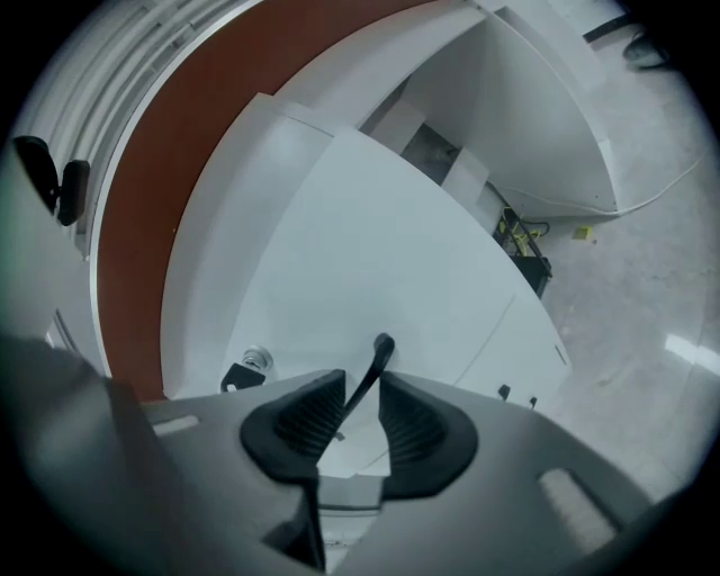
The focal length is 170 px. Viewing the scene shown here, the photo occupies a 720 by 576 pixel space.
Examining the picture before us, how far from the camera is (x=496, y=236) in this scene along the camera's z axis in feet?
2.043

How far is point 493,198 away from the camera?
0.579 meters

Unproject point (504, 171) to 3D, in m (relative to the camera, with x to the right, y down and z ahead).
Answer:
(0.529, -0.428, 0.445)

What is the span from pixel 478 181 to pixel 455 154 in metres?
0.150

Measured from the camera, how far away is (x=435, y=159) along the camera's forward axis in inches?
21.75

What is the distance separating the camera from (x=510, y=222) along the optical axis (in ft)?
1.966

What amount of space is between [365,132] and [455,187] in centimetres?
36.0

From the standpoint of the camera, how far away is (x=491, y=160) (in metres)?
0.444

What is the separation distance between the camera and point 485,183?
1.838 ft

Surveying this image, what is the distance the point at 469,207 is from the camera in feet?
1.740

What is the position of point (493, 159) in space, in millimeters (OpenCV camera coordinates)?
(473, -461, 433)

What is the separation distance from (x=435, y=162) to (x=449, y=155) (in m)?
0.073

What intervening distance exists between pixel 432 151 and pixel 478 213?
31.0 centimetres

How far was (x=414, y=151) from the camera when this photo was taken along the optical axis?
53.6 centimetres
